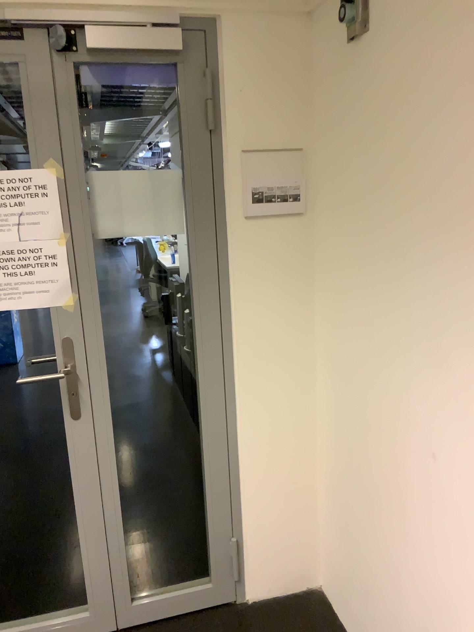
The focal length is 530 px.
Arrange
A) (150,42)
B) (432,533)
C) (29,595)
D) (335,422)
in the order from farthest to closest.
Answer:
1. (29,595)
2. (335,422)
3. (150,42)
4. (432,533)

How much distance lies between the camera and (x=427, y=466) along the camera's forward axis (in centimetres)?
130

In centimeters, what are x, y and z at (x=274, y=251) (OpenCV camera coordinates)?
(13, -20, 181)

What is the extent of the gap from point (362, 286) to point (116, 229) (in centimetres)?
80

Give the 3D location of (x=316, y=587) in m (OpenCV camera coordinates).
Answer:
(0.32, 1.11, 2.11)

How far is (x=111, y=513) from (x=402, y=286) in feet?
4.15

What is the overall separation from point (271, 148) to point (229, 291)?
0.49 m

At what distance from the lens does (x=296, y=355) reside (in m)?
1.90

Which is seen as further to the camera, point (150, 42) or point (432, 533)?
point (150, 42)

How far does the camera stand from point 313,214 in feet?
5.93

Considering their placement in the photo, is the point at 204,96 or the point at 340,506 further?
the point at 340,506

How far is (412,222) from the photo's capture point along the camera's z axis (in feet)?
4.15

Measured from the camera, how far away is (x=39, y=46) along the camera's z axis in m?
1.52

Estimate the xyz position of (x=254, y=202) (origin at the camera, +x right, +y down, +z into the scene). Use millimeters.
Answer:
(61, -353, 1754)

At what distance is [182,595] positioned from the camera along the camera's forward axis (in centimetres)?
208

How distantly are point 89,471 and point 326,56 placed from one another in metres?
1.54

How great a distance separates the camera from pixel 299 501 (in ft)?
6.66

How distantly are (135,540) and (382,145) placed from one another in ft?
6.60

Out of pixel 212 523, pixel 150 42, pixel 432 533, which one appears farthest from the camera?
pixel 212 523

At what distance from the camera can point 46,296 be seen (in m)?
1.67

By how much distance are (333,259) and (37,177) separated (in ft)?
3.12

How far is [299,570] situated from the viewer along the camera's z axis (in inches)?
82.6

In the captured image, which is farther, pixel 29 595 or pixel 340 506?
pixel 29 595
